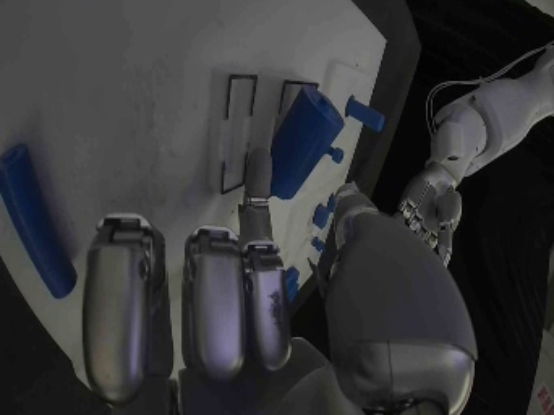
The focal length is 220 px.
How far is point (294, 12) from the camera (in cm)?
11.9
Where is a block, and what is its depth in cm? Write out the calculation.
Position in the image: (303, 140)
Edge pixels: (276, 131), (321, 158)
Span in pixels = √((321 − 276)² + (158 − 131)²) = 52 px
Actual span ≈ 3.3 cm
Distance from the camera = focal length × actual span ÷ span in pixels = 220 × 3.3 ÷ 52 = 14.0 cm
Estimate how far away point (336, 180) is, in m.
0.313
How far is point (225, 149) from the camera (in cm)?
12.0
